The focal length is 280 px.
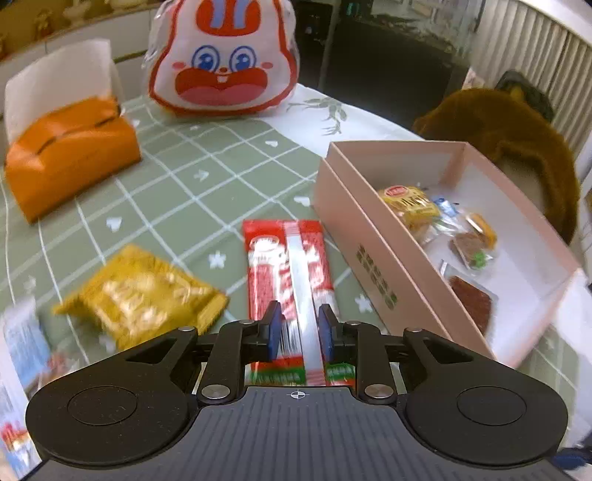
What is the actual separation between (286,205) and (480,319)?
19.7 centimetres

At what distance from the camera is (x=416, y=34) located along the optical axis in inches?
54.95

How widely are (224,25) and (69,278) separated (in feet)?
1.057

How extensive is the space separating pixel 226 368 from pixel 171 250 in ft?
0.503

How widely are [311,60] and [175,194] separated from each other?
2.286 metres

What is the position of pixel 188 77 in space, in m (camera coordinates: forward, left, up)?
(0.282, 0.135, 0.210)

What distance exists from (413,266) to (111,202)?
0.261m

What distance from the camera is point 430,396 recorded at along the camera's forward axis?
5.5 cm

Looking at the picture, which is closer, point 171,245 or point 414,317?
point 414,317

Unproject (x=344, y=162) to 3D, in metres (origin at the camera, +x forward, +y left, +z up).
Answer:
(0.194, -0.035, 0.060)

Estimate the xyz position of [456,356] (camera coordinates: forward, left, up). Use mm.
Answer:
(72, -51, -36)

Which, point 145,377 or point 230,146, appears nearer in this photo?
point 145,377

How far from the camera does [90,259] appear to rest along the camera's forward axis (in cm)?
17.9

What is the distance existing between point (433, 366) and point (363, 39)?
2.263 m

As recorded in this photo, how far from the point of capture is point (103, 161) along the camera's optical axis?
22.6cm

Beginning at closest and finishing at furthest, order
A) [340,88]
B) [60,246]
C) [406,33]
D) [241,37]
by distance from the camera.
[60,246], [241,37], [406,33], [340,88]

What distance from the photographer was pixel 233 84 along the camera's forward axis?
311 mm

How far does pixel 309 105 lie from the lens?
0.396 meters

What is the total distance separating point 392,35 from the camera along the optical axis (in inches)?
57.27

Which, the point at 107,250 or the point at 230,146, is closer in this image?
the point at 107,250

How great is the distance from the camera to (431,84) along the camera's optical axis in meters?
1.494

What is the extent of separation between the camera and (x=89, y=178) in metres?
0.221

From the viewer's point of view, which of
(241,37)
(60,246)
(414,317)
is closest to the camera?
(414,317)
